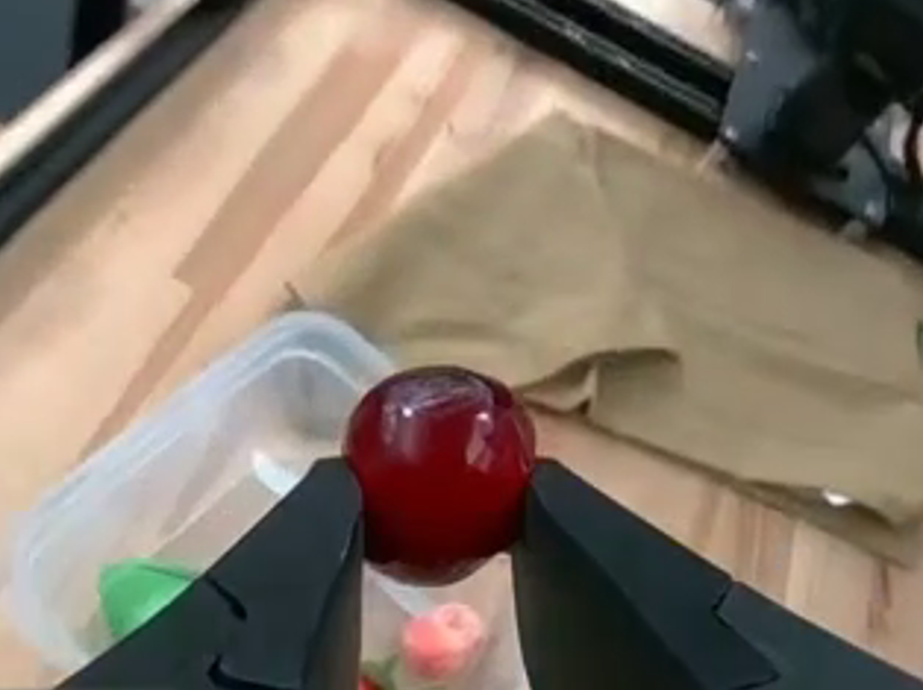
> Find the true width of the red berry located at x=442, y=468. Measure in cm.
1.8 cm
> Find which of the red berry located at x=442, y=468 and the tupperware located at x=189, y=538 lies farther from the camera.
the tupperware
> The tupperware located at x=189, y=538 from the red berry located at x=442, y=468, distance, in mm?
310 mm
